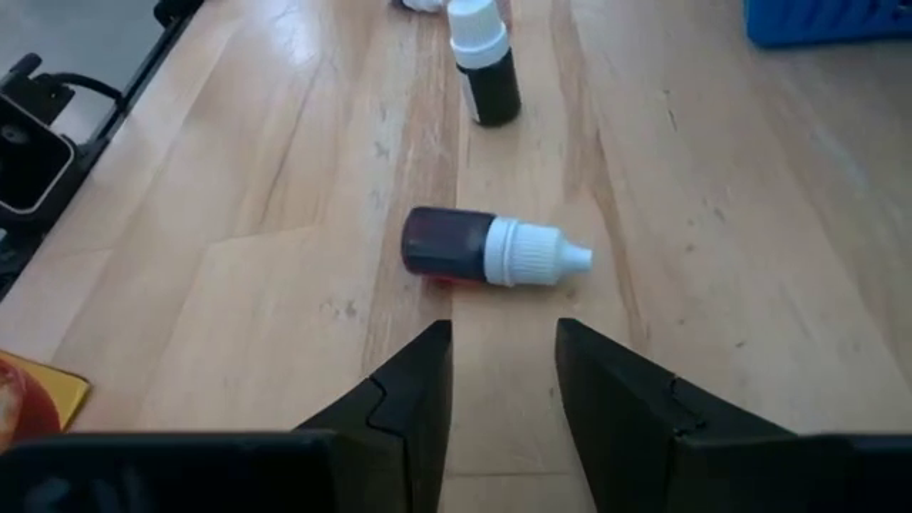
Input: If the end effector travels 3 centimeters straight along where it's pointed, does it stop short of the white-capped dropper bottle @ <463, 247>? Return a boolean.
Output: false
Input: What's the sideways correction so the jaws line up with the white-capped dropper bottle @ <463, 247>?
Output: Estimate: 0.9 centimeters left.
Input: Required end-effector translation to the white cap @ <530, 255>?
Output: 0.7 centimeters right, 1.8 centimeters up and 0.9 centimeters forward in the gripper frame.
